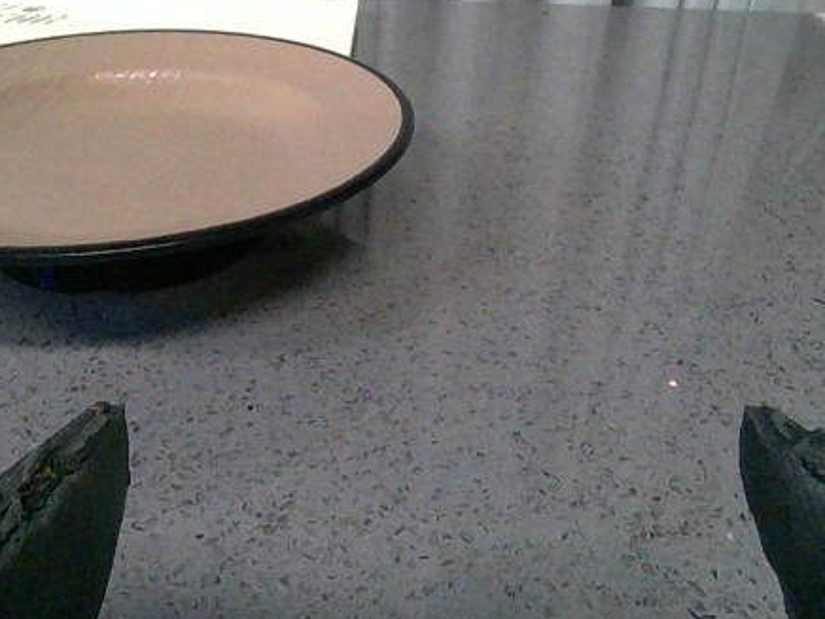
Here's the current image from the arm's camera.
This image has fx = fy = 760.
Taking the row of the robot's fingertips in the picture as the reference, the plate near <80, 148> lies above it.
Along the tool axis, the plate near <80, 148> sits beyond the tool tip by 22.5 centimeters.
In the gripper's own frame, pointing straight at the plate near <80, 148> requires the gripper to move down.
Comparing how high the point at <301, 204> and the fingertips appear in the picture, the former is higher.
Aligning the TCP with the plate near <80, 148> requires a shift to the left.
